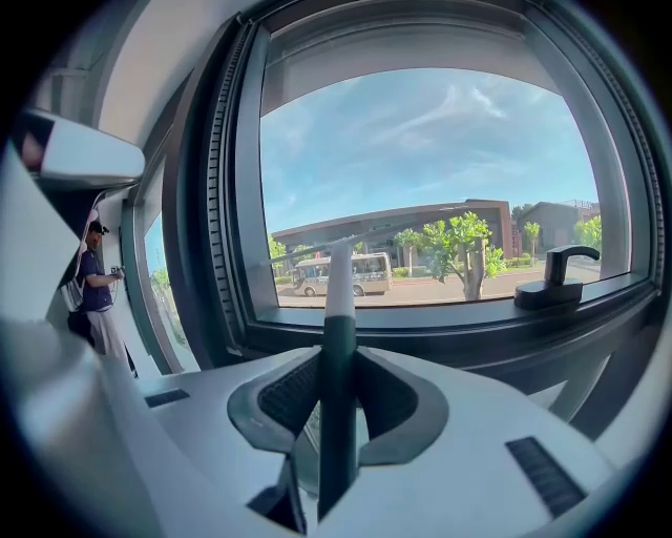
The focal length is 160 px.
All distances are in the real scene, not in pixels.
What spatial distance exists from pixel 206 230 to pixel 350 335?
0.670ft

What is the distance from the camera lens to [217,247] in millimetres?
170

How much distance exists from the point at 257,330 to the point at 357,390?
15.4cm

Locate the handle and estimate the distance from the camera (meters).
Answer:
(337, 361), 0.094 meters

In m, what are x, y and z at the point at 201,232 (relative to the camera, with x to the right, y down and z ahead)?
(-0.178, -0.048, 0.166)

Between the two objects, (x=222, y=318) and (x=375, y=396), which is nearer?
(x=375, y=396)

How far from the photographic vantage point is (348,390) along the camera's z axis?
0.281ft

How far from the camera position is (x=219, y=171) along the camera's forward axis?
16.0 cm

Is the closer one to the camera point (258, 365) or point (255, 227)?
point (258, 365)

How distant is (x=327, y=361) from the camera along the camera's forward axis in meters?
0.095

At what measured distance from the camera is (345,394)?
8.4cm

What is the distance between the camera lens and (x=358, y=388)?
9.0 centimetres

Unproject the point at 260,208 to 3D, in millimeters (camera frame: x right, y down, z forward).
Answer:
(-120, -96, 225)

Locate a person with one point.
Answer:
(97, 286)

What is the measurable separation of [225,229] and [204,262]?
0.053 metres

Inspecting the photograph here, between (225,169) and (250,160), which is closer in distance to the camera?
(225,169)

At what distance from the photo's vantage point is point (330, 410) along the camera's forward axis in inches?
3.08

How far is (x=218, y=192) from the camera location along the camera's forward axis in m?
0.163

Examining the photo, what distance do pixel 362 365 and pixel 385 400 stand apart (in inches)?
1.00
